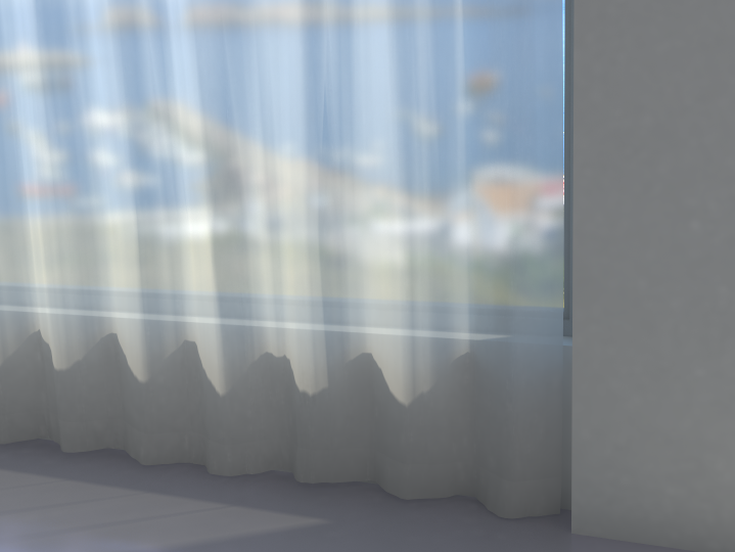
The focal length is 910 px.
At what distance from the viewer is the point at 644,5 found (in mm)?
2234

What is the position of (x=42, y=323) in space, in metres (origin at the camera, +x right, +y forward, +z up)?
(-1.18, 3.26, -0.17)

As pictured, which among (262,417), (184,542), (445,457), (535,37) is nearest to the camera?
(535,37)

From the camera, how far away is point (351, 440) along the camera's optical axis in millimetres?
2865

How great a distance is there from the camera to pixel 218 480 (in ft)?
9.80

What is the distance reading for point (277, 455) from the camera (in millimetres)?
3007

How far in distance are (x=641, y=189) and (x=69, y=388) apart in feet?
6.78

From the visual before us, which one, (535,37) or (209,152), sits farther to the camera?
(209,152)

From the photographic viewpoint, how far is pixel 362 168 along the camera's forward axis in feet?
8.87

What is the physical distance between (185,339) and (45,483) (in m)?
0.67

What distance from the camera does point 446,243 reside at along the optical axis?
2635 millimetres

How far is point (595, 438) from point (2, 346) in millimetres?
2133

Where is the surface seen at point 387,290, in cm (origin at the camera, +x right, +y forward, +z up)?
(6, 269, -4)

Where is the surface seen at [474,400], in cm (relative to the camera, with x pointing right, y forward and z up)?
(32, 271, -37)

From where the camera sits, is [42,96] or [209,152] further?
[42,96]

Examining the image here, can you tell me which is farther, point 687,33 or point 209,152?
point 209,152

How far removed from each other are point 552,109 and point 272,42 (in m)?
0.87

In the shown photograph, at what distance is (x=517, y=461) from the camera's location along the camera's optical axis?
8.52ft

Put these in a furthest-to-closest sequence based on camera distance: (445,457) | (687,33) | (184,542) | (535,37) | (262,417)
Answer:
(262,417), (445,457), (184,542), (535,37), (687,33)

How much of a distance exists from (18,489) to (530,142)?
198 cm

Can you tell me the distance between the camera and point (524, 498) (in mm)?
2623

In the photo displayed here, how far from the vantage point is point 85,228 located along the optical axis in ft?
10.2

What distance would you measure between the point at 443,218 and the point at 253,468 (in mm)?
1069
